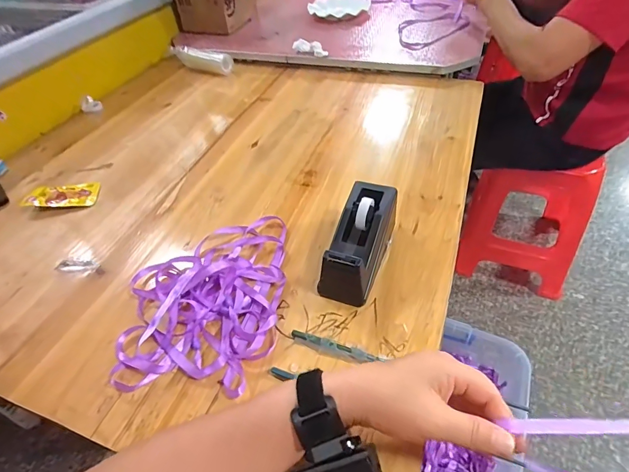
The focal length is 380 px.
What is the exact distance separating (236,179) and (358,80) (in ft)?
1.375

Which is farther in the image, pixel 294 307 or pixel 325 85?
pixel 325 85

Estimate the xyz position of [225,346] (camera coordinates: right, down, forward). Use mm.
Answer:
(-97, 120, 415)

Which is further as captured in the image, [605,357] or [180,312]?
[605,357]

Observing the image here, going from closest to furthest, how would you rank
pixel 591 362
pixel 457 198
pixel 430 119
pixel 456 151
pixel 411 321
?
1. pixel 411 321
2. pixel 457 198
3. pixel 456 151
4. pixel 430 119
5. pixel 591 362

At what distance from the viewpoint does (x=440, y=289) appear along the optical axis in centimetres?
45.9

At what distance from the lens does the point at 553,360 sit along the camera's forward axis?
113.2 cm

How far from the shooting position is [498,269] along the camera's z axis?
4.459ft

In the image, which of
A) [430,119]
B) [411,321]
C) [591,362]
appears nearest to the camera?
[411,321]

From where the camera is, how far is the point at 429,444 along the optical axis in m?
0.811

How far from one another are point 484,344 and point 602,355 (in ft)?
1.612

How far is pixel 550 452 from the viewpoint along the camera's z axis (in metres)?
0.968

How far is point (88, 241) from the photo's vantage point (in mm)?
596

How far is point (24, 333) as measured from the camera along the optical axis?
0.468 metres

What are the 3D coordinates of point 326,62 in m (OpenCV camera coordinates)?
(0.030, -0.421, 0.924)

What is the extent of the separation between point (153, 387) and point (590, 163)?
1.185m

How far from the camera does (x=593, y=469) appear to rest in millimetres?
937

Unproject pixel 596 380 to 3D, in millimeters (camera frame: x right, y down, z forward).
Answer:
(805, 412, 1084)

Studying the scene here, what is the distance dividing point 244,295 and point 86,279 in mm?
233

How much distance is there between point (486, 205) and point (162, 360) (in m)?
1.053

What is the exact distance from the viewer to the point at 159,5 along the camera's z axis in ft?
3.294

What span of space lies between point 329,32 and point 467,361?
0.940 meters

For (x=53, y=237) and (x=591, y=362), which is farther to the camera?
(x=591, y=362)
